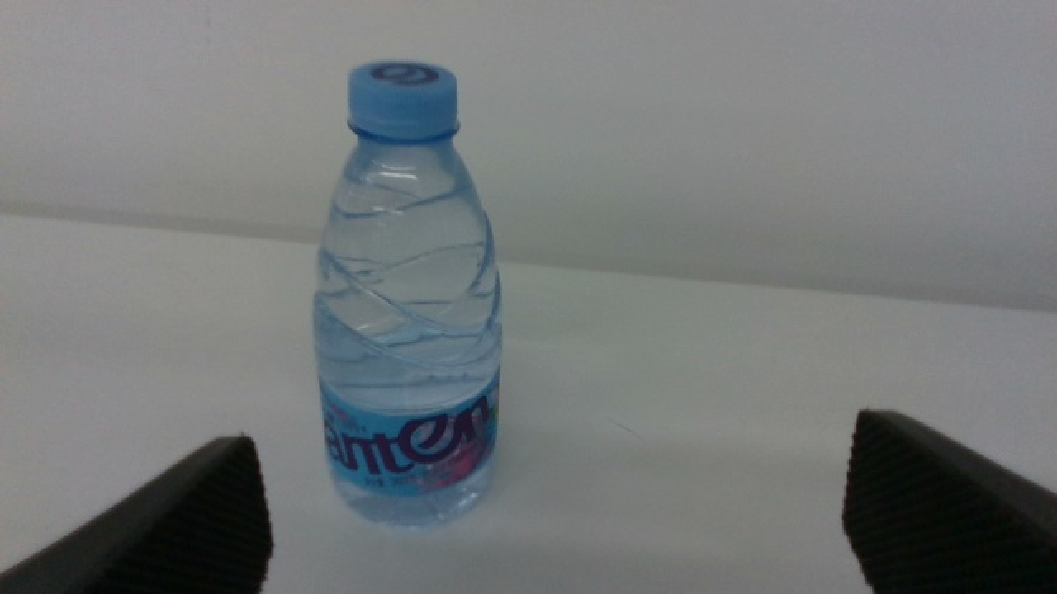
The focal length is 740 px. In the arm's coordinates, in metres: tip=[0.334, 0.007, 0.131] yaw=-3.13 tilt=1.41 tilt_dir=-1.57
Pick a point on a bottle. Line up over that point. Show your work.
Bottle: at (405, 312)
Going straight down, the gripper lands: below the picture
Error right in the picture ~ -0.039 m
Error up in the picture ~ 0.099 m
Picture right, in the arm's axes = (cos(yaw), sin(yaw)) = (cos(-3.13), sin(-3.13)) = (-1.000, -0.012)
Picture up, in the arm's axes = (-sin(yaw), cos(yaw)) = (0.012, -1.000)
Move = error right * picture right + error up * picture up = -0.039 * (-1.000, -0.012) + 0.099 * (0.012, -1.000) = (0.040, -0.099) m
Goal = tip + move = (0.334, 0.007) + (0.040, -0.099) = (0.374, -0.092) m
Length of the move = sqrt(0.040**2 + (-0.099)**2) = 0.107 m
Lined up before the move (within 0.02 m)? 0.107 >= 0.02, so no
